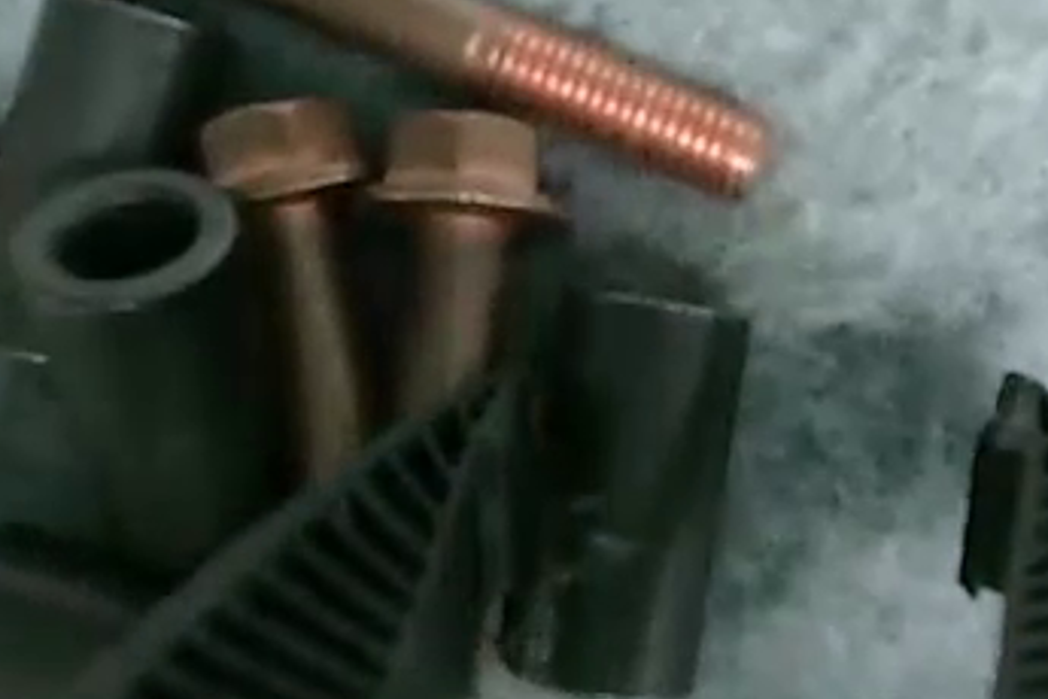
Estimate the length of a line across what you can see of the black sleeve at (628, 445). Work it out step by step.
Actual span: about 3.5 cm
Edges: (591, 693), (651, 300)
Span in the image = sqrt((651 - 591)^2 + (693 - 300)^2) = 398 px
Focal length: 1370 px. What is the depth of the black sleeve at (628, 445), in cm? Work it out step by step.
Depth = focal length * actual span / span in the image = 1370 * 3.5 / 398 = 12.0 cm
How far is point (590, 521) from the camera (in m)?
0.120
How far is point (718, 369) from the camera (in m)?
0.122
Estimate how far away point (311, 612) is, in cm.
9.3
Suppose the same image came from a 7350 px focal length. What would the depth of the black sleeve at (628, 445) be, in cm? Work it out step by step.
Depth = focal length * actual span / span in the image = 7350 * 3.5 / 398 = 64.6 cm
